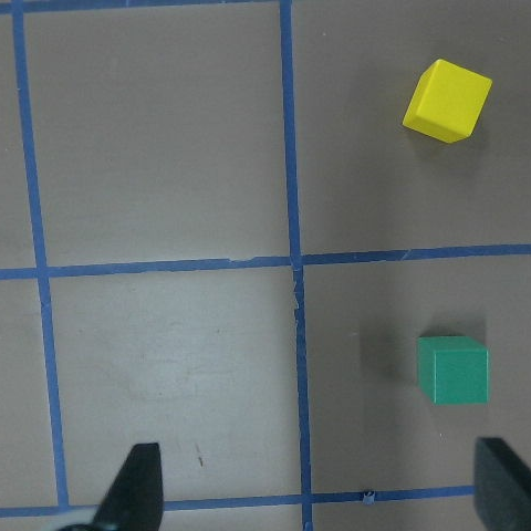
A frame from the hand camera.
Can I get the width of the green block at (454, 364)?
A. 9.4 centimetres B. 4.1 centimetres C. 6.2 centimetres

C

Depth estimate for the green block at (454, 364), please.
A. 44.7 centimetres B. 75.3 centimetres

A

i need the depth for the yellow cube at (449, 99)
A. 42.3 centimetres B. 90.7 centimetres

A

